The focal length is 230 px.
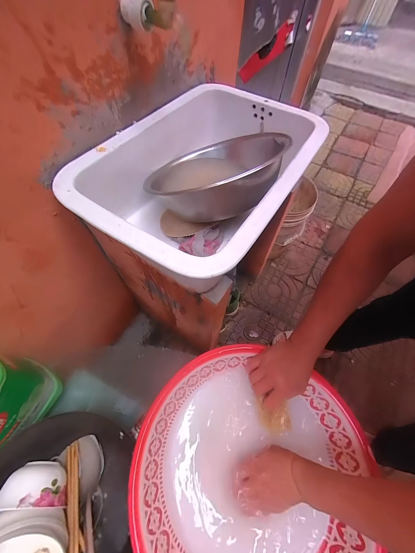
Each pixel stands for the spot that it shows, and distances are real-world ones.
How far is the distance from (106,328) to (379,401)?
49.59 inches

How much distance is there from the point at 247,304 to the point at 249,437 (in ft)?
2.33

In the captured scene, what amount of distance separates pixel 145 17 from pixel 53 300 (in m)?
0.61

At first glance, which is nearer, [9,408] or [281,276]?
[9,408]

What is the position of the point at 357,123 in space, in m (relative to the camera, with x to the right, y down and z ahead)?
(1.188, -1.218, 1.803)

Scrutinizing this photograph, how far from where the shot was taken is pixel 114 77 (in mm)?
452

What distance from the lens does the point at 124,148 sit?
0.50 m

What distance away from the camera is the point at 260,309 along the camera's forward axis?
3.676 feet

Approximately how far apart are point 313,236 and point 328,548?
1.26m

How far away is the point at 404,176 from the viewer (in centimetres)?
27.1

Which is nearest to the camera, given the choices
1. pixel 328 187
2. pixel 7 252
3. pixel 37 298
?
pixel 7 252

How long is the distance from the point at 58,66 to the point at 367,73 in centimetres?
256.6

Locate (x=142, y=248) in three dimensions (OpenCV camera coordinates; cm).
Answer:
(-10.4, -4.5, 36.0)

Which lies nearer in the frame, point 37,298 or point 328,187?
point 37,298

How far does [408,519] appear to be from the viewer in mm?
249

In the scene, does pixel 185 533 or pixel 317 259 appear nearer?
pixel 185 533

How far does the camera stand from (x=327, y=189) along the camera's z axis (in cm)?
150.5

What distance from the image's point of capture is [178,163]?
24.57 inches

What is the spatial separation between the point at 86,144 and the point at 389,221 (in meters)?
0.56

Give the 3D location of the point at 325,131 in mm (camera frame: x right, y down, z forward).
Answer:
(282, -347, 541)

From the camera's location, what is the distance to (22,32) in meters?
0.32

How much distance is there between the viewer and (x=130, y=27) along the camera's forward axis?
1.381 feet

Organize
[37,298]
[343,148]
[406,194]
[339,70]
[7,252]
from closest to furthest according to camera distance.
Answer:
[406,194] → [7,252] → [37,298] → [343,148] → [339,70]
